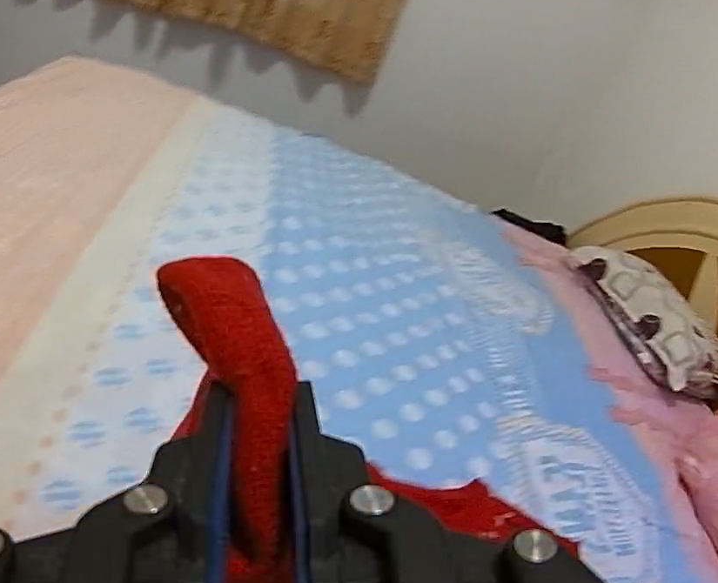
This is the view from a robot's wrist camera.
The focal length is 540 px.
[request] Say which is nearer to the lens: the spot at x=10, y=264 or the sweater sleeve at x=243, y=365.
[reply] the sweater sleeve at x=243, y=365
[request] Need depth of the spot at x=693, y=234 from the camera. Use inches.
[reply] 58.2 in
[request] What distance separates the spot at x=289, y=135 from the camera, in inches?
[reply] 51.7 in
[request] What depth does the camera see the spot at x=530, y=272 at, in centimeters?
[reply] 130.7 cm
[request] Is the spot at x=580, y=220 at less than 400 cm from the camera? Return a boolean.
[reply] true
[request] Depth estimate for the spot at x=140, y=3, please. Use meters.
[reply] 1.687 m
